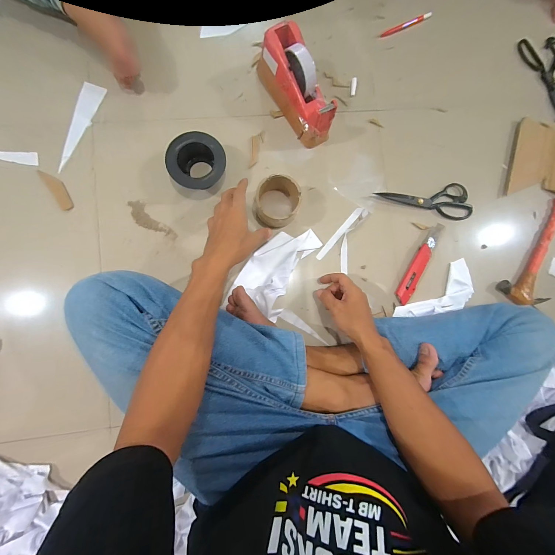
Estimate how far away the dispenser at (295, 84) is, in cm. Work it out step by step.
Endpoints: (266, 30), (324, 142)
Actual span ≈ 24.5 cm
Span in pixels = sqrt((324 - 266)^2 + (142 - 30)^2) = 126 px
Focal length ≈ 260 px
Depth = focal length * actual span / span in pixels = 260 * 24.5 / 126 = 50.6 cm
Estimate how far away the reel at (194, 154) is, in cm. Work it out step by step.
Endpoints: (164, 161), (226, 161)
Actual span ≈ 12.0 cm
Span in pixels = 226 - 164 = 62 px
Depth = focal length * actual span / span in pixels = 260 * 12.0 / 62 = 50.3 cm
